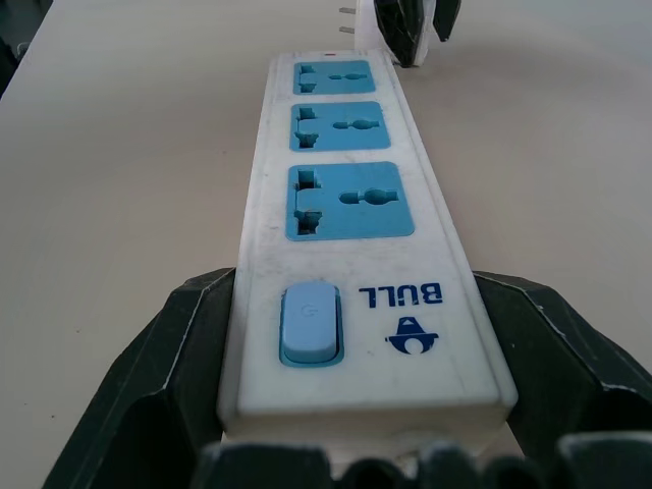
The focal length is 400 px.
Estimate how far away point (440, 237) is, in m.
0.10
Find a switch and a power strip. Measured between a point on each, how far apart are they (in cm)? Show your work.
Switch: at (309, 328), depth ≈ 7.6 cm
Power strip: at (363, 350), depth ≈ 7.6 cm
Offset across the image ≈ 1.1 cm
Depth offset = 7.6 - 7.6 = 0.0 cm
Straight-line distance = √(offset across the image² + depth offset²) = √(1.1² + 0.0²) = 1.1 cm
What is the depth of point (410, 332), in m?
0.08
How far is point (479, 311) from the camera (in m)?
0.08
